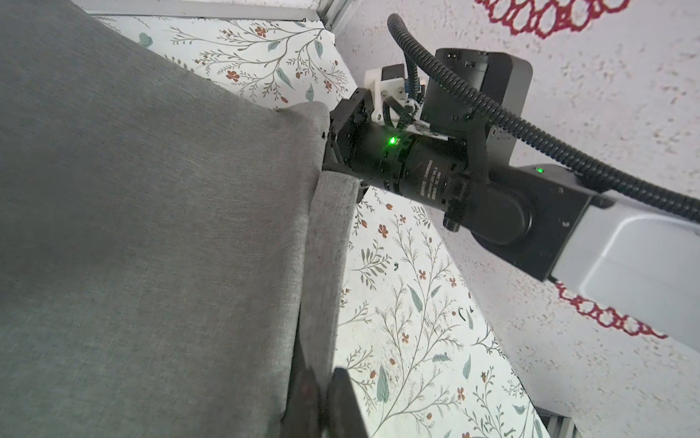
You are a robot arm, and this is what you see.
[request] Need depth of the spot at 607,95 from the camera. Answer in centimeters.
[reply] About 35.5 cm
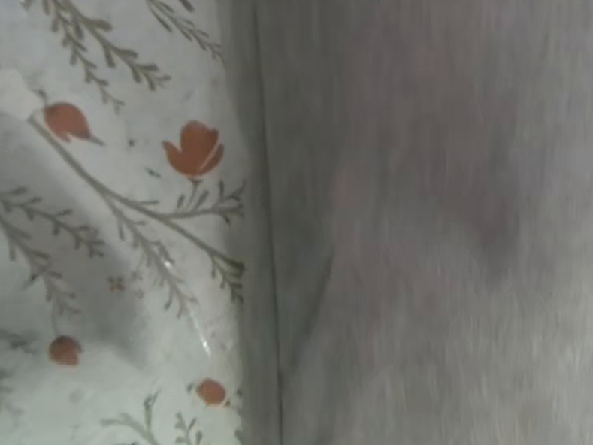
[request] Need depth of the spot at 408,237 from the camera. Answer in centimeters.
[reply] About 12.1 cm
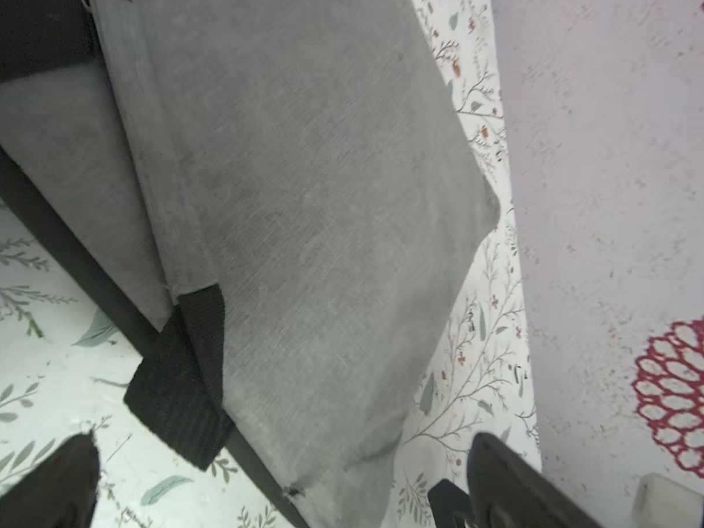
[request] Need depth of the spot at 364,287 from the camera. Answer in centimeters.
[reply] About 20.9 cm
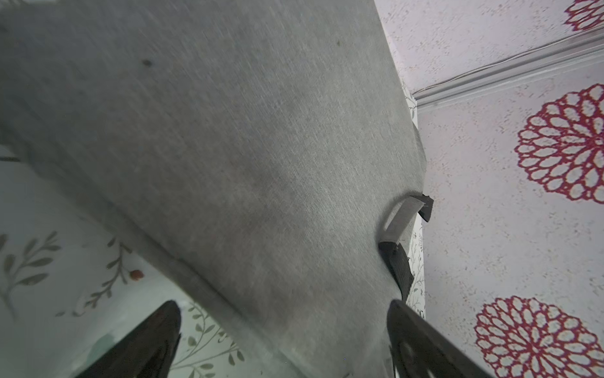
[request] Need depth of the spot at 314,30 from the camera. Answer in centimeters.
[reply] About 16.2 cm
